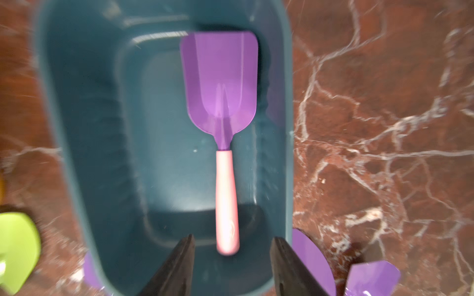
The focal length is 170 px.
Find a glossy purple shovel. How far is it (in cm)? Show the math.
Location: (219, 56)
Edge pixels: (218, 32), (222, 254)
Span in the image = √((222 - 218)² + (254 - 32)²) = 222 px
Physical span ≈ 20.0 cm
Distance from the camera = focal length · physical span / span in the image = 170 · 20.0 / 222 = 15.3 cm
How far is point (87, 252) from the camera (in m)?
0.205
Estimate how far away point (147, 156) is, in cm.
18.2
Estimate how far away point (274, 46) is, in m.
0.127
